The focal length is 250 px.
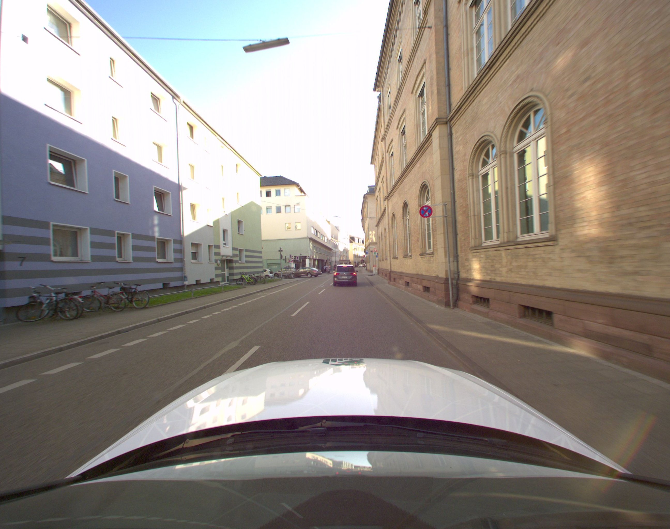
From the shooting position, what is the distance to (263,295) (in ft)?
46.3

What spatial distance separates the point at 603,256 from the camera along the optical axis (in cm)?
354

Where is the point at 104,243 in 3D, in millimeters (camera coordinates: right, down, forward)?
(-10091, -838, 10759)

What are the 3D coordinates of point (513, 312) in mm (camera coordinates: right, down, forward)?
(3699, 1044, 5326)

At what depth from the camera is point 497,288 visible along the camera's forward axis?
585 cm

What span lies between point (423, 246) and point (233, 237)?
57.6 ft

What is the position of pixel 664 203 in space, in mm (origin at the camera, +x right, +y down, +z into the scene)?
(3689, -661, 2846)

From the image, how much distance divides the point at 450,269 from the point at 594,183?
4.70 m

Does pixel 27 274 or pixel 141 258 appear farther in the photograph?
pixel 141 258

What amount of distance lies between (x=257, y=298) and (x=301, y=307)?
465 cm

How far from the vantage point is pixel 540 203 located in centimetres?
489

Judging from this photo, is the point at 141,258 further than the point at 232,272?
No

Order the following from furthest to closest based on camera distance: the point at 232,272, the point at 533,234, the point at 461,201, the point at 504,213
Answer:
the point at 232,272 → the point at 461,201 → the point at 504,213 → the point at 533,234

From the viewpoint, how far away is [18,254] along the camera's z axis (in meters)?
8.01

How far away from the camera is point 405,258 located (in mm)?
13227

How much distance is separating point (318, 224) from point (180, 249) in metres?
39.9

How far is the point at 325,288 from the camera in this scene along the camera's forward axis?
16.6m

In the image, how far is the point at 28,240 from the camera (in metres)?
8.25

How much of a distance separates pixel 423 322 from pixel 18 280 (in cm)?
1244

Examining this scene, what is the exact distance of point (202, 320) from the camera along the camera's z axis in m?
7.64

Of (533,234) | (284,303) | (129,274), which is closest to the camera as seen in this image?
(533,234)

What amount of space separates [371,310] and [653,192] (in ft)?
21.7

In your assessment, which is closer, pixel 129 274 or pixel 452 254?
pixel 452 254
